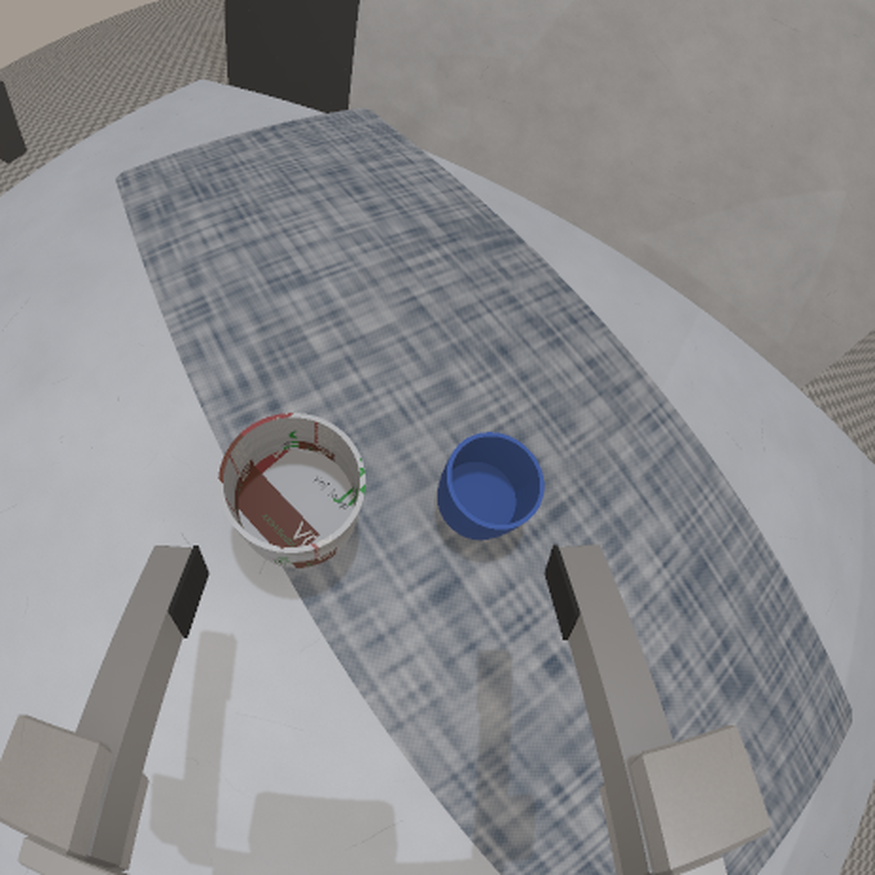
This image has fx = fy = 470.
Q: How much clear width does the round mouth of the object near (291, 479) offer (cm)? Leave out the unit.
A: 5
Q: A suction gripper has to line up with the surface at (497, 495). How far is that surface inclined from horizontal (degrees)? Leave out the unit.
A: 0
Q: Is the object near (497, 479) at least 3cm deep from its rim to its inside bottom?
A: No.
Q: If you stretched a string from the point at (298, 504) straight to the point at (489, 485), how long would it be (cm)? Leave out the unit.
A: 8
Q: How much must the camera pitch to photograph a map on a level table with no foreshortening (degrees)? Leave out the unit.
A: 29
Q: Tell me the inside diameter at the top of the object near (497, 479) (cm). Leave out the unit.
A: 4
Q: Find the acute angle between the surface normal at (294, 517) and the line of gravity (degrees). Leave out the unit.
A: 0
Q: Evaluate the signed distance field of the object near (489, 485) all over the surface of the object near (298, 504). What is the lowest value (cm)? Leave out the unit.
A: 3
